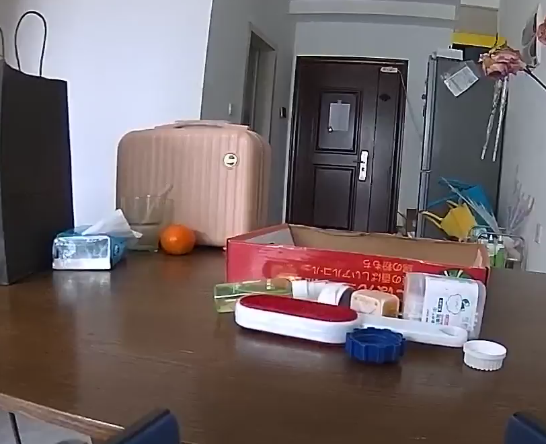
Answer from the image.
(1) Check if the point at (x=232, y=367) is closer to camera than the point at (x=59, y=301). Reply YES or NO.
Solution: YES.
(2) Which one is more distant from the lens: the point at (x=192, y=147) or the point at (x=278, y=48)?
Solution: The point at (x=278, y=48).
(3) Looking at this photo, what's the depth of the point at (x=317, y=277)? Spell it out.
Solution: Sixty centimetres.
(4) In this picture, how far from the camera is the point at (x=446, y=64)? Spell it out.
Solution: Three hundred twenty-five centimetres.
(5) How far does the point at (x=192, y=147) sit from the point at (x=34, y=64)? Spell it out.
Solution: Three hundred thirty-four centimetres.
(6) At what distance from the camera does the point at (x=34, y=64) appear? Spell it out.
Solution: Three hundred fifty-six centimetres.
